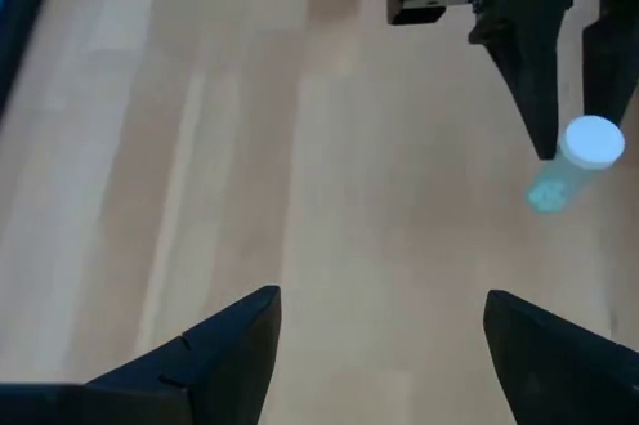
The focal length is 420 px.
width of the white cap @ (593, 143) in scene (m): 0.03
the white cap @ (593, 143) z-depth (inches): 8
